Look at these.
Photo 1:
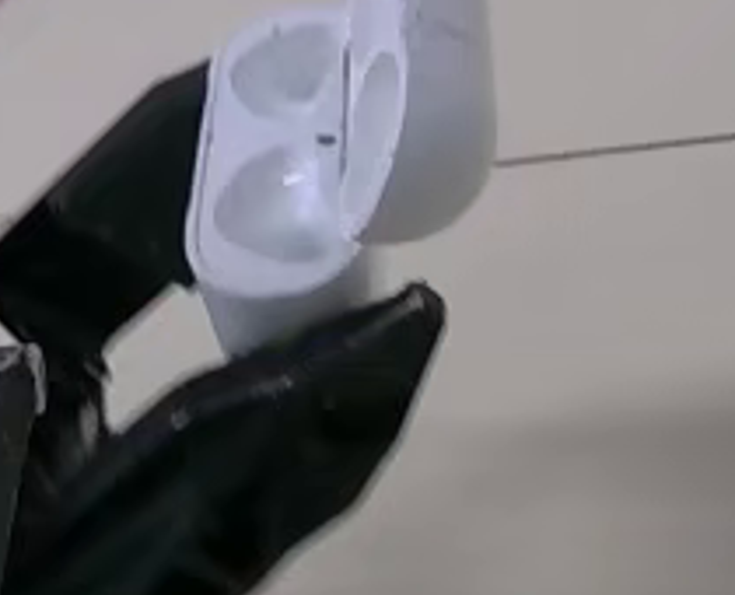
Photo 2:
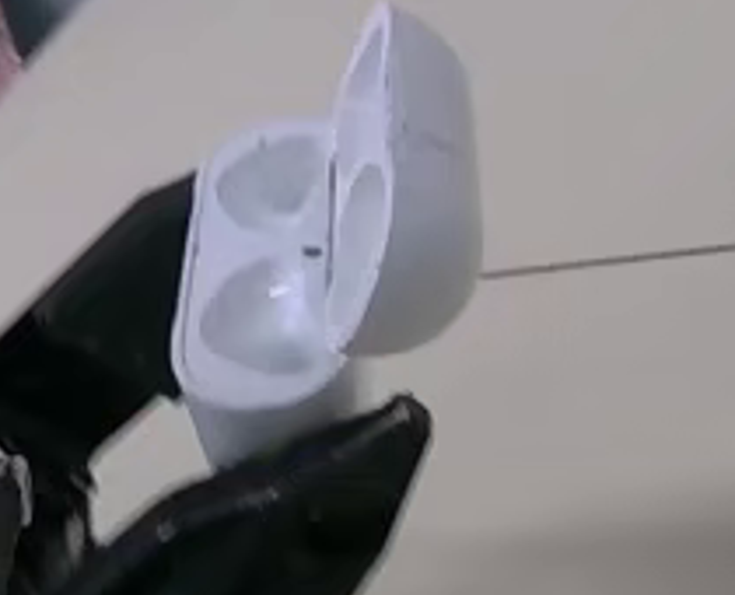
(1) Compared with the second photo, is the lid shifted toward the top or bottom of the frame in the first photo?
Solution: top
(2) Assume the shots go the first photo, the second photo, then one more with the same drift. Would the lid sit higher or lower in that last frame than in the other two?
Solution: lower
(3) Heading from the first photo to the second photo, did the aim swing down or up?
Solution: up
